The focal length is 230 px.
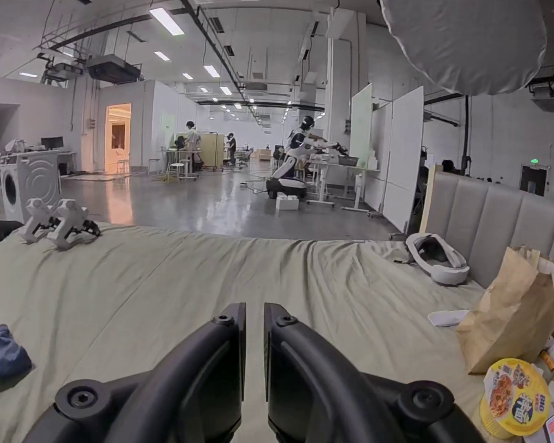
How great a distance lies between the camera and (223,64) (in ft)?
18.93

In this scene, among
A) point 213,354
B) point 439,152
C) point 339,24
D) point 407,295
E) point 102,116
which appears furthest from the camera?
point 439,152

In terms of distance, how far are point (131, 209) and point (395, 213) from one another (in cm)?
365.1

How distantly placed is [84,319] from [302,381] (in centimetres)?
52.5

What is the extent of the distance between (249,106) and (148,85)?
3173 mm

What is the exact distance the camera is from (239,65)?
638.5 centimetres

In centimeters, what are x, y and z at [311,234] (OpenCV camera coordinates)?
(38.2, 14.8, 252.7)

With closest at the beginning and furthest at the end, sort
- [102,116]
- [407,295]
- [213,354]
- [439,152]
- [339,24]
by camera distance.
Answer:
[213,354], [407,295], [339,24], [102,116], [439,152]

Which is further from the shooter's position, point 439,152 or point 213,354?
point 439,152

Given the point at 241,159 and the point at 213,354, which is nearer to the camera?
the point at 213,354

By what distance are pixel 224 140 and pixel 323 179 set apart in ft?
12.17

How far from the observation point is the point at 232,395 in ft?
0.26

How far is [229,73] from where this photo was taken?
612.5cm

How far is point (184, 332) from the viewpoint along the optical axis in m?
0.40

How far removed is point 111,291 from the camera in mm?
466

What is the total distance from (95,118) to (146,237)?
24.850 feet

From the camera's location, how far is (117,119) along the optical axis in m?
5.58

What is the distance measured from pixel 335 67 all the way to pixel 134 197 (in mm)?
5498

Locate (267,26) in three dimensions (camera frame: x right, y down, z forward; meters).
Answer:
(-0.128, -5.385, 4.943)

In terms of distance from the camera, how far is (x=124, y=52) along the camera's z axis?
14.775ft

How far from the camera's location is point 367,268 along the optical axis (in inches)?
29.52

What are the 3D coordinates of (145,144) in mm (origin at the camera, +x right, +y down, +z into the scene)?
(-3819, -2249, 5808)

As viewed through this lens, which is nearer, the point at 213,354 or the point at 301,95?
the point at 213,354
